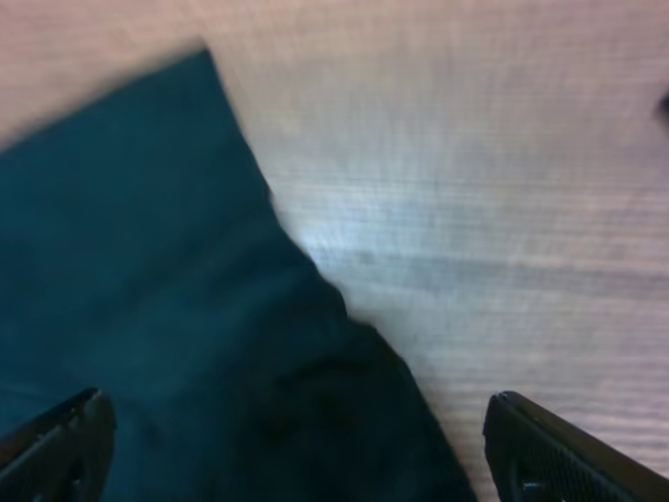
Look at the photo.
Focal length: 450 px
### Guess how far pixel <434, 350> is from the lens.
18.1 centimetres

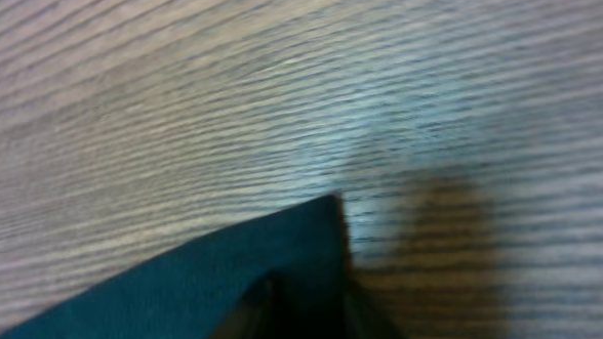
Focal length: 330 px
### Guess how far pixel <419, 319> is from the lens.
9.2 centimetres

